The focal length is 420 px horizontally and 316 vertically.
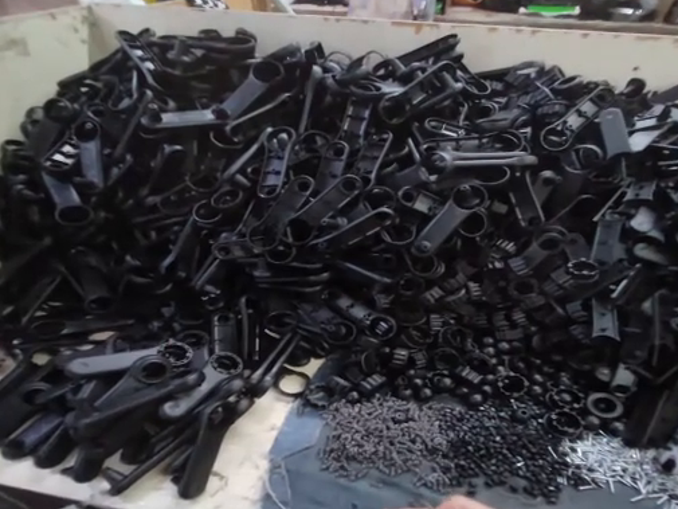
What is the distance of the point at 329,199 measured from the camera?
0.395 meters

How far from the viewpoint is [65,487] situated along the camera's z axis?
0.305 meters

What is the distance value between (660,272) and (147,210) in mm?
517

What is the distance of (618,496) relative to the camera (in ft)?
0.947

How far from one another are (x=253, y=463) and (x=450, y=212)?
1.085ft

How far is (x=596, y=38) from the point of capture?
18.96 inches

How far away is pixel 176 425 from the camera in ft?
1.054

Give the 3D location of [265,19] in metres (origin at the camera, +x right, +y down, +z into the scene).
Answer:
(-0.079, -0.337, 0.533)

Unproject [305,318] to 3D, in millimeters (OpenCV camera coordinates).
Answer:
(-32, 87, 420)

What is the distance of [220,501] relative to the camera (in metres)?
0.294

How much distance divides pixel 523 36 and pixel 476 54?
1.96 inches

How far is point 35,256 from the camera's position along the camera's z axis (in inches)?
18.38

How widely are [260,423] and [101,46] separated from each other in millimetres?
614

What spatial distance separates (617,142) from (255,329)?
1.382 feet

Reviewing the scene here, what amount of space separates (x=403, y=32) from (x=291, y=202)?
1.008 ft

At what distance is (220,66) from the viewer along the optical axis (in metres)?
0.481

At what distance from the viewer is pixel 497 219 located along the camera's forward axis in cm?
43.2

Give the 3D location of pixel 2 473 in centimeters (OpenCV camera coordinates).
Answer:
(-26.7, 23.0, 31.5)
